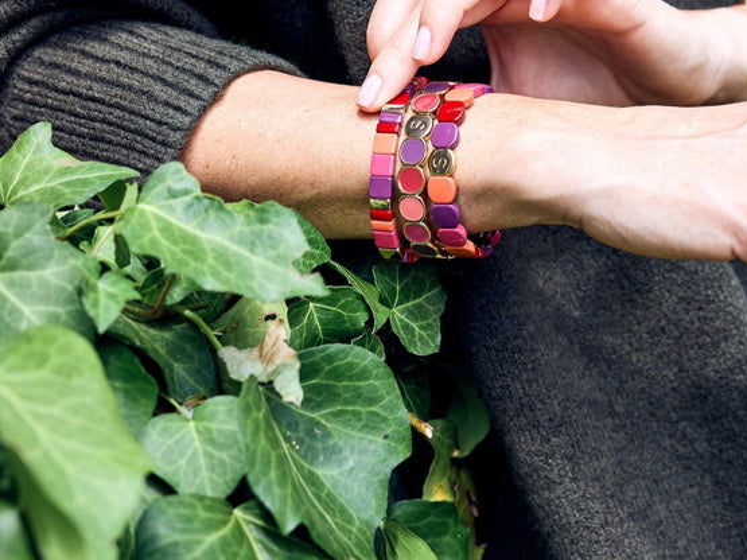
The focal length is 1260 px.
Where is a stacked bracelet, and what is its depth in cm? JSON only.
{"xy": [423, 175], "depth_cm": 46.4}
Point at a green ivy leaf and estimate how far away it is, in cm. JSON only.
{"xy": [220, 238], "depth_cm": 37.3}
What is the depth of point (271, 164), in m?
0.489
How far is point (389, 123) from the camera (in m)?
0.474
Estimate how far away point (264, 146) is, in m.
0.489
